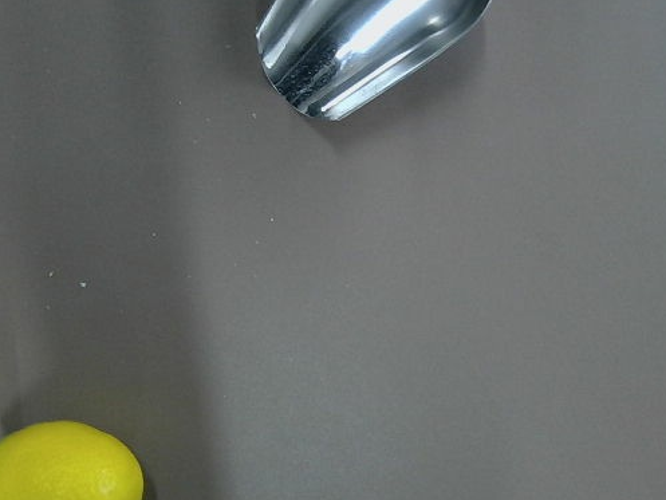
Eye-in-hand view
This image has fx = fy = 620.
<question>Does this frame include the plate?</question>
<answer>no</answer>
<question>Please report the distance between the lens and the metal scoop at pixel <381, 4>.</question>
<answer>approximately 33.7cm</answer>
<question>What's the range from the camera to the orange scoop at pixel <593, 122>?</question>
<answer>not found</answer>
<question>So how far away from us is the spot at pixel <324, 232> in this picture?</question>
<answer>approximately 37.4cm</answer>
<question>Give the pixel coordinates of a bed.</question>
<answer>bed not found</answer>
